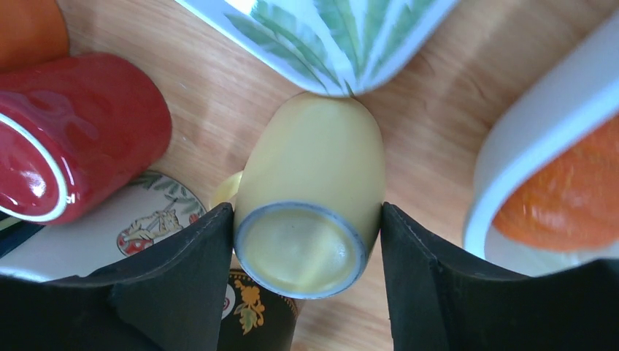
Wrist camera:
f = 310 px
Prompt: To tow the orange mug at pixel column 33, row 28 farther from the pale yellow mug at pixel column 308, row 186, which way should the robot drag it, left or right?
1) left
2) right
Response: 1)

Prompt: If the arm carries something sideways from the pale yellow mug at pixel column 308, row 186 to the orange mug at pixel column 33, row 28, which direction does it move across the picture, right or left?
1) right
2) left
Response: 2)

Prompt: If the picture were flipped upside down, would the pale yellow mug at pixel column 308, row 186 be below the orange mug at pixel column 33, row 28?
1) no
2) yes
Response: 1)

